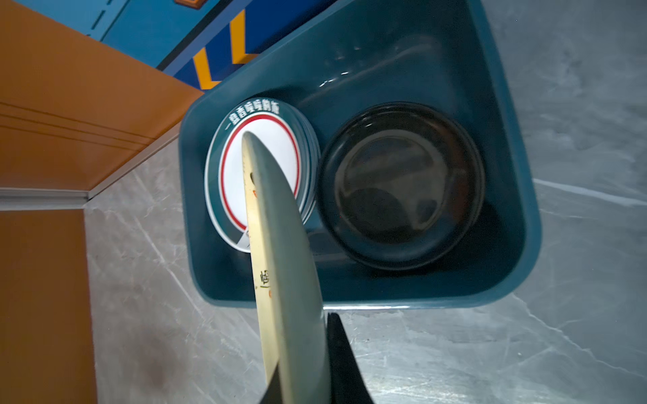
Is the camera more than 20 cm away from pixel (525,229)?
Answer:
no
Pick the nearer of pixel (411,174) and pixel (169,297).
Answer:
Pixel (411,174) is nearer the lens.
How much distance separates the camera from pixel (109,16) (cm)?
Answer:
Approximately 26.6 cm.
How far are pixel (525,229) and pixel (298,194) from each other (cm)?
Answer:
Around 19.3 cm, point to point.
